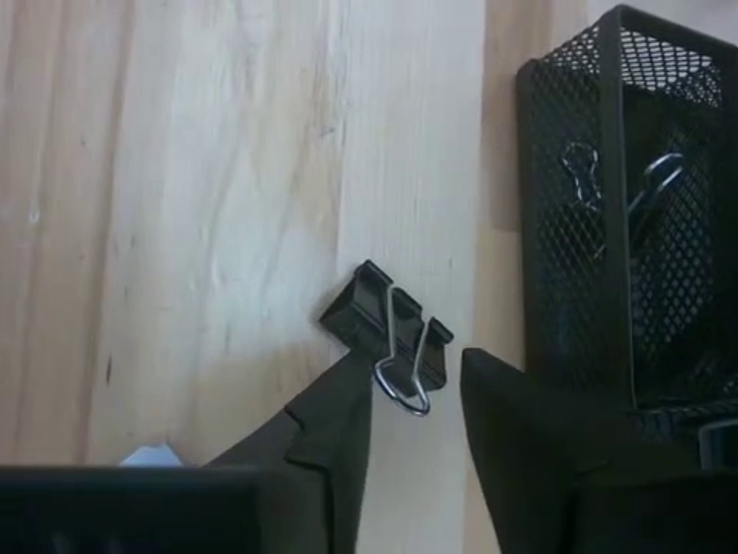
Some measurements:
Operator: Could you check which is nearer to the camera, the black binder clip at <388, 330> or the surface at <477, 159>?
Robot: The black binder clip at <388, 330>.
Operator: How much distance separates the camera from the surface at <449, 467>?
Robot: 14.1 centimeters.
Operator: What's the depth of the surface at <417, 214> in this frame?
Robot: 14.3 centimeters.
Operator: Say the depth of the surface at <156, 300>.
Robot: 11.3 centimeters.
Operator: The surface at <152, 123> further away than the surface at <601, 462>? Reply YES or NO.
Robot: YES.
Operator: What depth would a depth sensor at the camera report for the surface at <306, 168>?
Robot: 13.0 centimeters.
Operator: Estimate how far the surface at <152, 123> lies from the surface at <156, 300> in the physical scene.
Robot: 4.1 centimeters.
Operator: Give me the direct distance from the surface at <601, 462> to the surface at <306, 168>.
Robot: 9.7 centimeters.
